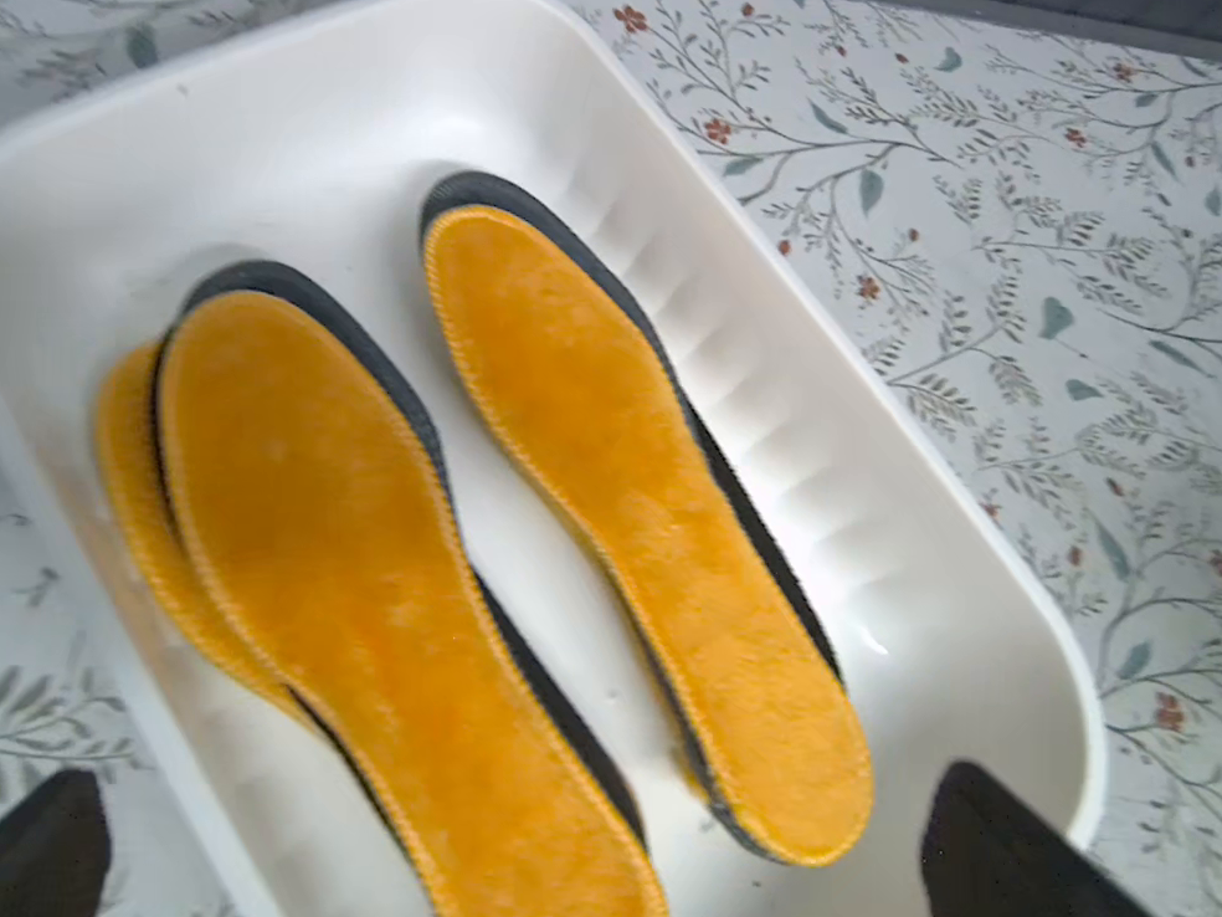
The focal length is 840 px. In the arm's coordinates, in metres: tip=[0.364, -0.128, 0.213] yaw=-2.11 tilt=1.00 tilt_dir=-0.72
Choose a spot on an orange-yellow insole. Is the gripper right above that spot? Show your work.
Orange-yellow insole: pixel (558, 364)
Spot straight below the gripper: (342, 827)
Error right in the image ~ 0.061 m
Error up in the image ~ 0.137 m
Image right, in the arm's axes = (cos(yaw), sin(yaw)) = (cos(-2.11), sin(-2.11)) = (-0.513, -0.858)
Image up, in the arm's axes = (-sin(yaw), cos(yaw)) = (0.858, -0.513)
Move = error right * image right + error up * image up = 0.061 * (-0.513, -0.858) + 0.137 * (0.858, -0.513) = (0.086, -0.123) m
New position = tip + move = (0.364, -0.128) + (0.086, -0.123) = (0.450, -0.251) m
Distance to move = sqrt(0.086**2 + (-0.123)**2) = 0.150 m
Lined up (within 0.02 m)? 0.150 >= 0.02, so no
